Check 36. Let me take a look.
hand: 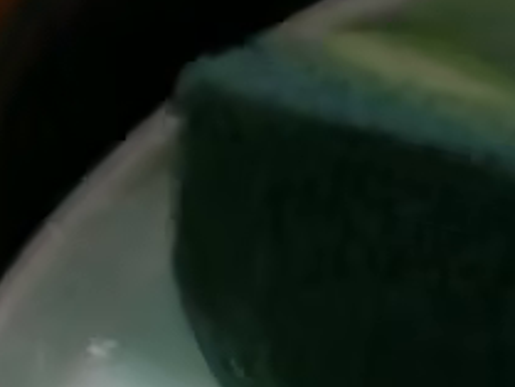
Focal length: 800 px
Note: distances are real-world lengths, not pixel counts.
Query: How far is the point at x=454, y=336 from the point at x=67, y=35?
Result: 5.7 cm
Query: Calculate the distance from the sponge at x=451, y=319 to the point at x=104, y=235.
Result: 4.8 cm
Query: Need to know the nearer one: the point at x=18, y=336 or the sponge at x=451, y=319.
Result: the sponge at x=451, y=319
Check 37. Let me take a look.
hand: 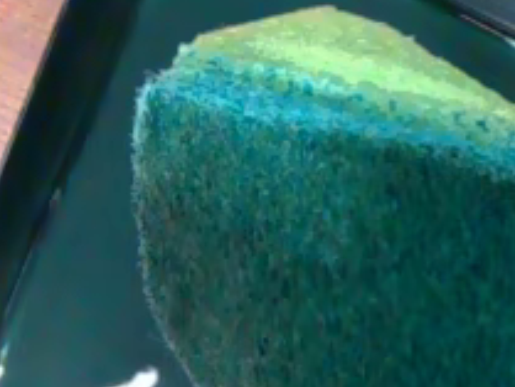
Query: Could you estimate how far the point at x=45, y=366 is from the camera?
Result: 28.8 cm
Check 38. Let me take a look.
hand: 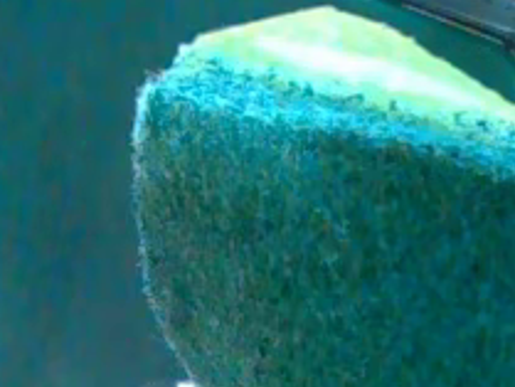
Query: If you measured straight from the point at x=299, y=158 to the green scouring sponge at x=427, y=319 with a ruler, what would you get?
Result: 1.7 cm
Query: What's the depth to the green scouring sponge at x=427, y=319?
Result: 6.6 cm
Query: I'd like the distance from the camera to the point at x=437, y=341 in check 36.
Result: 7.3 cm
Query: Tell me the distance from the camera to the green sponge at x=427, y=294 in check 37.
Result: 6.7 cm
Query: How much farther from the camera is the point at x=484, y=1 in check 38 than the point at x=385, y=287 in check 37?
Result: 15.5 cm
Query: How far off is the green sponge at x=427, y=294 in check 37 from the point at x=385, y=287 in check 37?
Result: 0.4 cm
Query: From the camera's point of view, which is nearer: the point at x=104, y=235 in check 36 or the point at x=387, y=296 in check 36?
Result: the point at x=387, y=296 in check 36
